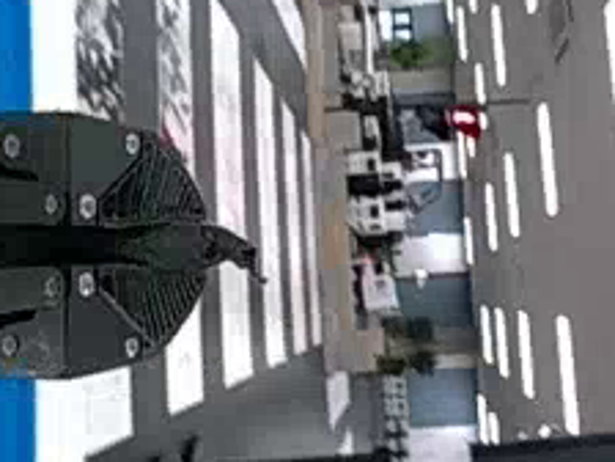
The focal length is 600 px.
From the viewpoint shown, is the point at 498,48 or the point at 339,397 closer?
the point at 339,397

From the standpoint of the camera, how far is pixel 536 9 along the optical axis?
6180 mm

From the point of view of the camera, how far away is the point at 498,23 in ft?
26.62

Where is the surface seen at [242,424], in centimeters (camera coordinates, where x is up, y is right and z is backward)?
(-105.9, -34.2, -329.5)

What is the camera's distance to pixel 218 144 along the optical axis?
10.906 feet

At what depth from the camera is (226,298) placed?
3223mm

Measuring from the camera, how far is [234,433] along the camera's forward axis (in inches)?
124.04

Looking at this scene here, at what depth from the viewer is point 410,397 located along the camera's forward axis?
10.60 metres

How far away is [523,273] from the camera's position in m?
7.60

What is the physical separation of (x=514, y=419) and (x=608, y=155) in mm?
4908

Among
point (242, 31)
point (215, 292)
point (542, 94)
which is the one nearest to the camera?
point (215, 292)

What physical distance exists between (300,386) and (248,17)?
2.79 metres

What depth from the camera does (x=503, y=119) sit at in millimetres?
8249

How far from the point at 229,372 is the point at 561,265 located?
4.02m

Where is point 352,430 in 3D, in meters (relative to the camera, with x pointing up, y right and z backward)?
(-2.406, 0.556, -7.106)

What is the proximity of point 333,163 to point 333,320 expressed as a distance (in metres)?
1.75

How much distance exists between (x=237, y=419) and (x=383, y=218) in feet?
18.35

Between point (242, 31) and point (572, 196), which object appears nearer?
point (242, 31)

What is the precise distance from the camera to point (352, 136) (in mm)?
6763

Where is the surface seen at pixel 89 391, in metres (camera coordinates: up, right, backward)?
(-0.484, -0.645, -1.871)

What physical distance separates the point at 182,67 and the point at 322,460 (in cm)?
191.4

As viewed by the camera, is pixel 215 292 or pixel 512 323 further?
pixel 512 323

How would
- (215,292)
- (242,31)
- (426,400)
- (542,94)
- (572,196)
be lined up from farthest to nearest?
(426,400)
(542,94)
(572,196)
(242,31)
(215,292)
